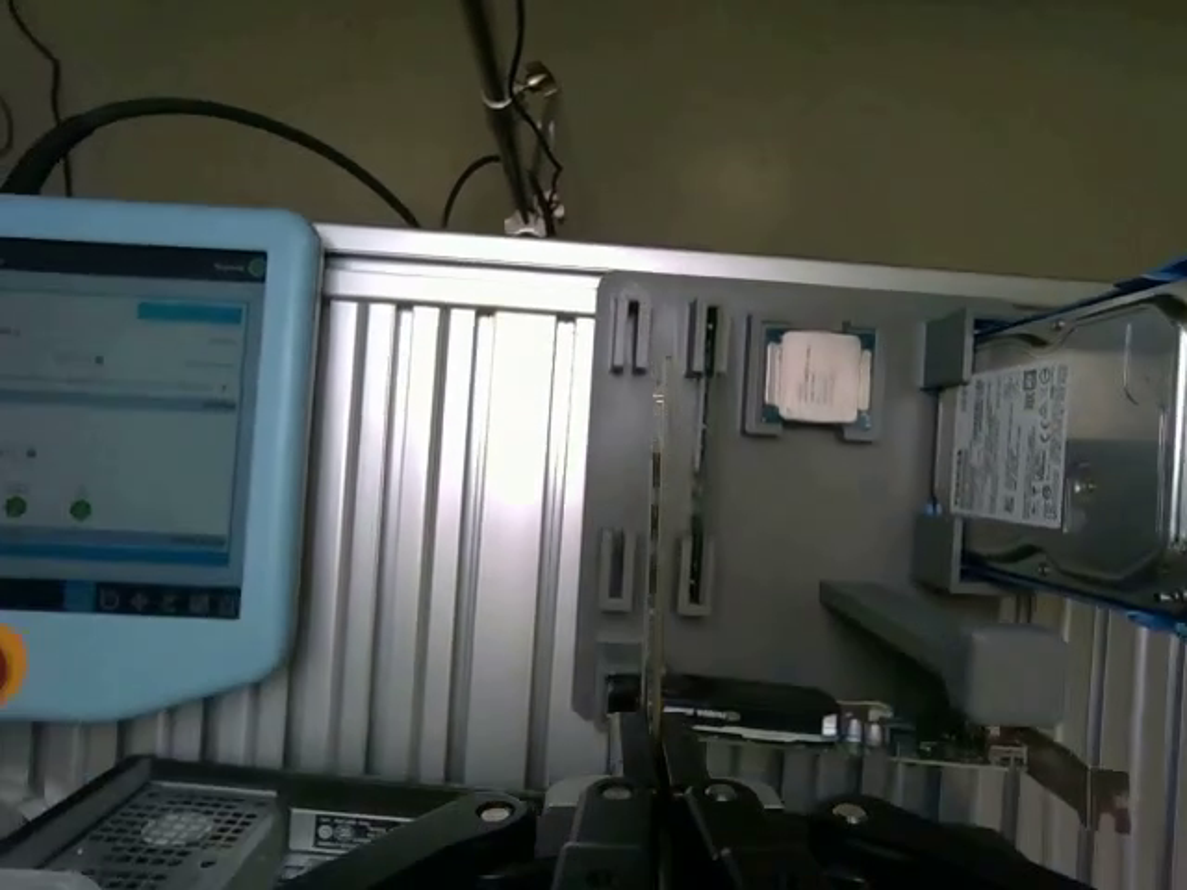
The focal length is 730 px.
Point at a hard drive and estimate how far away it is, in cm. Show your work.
Pixel: (1061, 436)
Opposite edges: (1061, 312), (1061, 590)
Size in the image = 590 - 312 = 278 px
Actual size ≈ 10.0 cm
Distance = focal length · actual size / size in the image = 730 · 10.0 / 278 = 26.3 cm
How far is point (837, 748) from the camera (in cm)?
27.2
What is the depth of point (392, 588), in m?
0.354
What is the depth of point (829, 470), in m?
0.351
